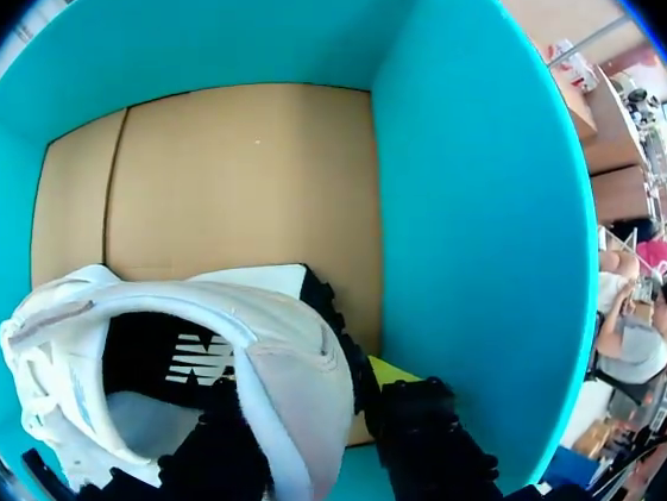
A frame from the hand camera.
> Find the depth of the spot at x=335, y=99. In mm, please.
168 millimeters.
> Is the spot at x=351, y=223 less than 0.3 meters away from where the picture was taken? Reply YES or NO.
YES.
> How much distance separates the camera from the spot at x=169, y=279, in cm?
14.2 centimeters.
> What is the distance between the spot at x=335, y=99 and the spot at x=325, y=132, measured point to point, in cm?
3.3 centimeters.
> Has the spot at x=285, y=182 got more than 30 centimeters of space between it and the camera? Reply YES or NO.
NO.
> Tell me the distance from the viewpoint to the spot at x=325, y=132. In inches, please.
6.5 inches.
